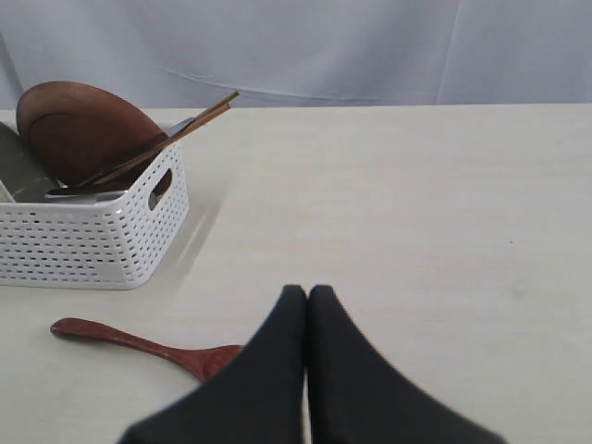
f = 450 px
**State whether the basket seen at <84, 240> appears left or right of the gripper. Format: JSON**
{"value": "left"}

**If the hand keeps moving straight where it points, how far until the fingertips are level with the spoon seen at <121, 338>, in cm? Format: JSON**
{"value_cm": 18}

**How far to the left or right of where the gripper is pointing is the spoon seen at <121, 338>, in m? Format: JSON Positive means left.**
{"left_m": 0.13}

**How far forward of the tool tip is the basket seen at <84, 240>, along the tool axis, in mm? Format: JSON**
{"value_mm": 224}

